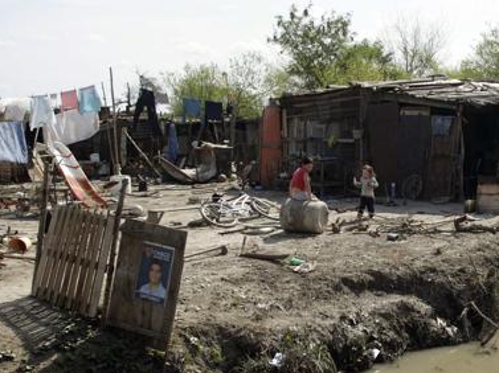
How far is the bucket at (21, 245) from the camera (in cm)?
1081.2
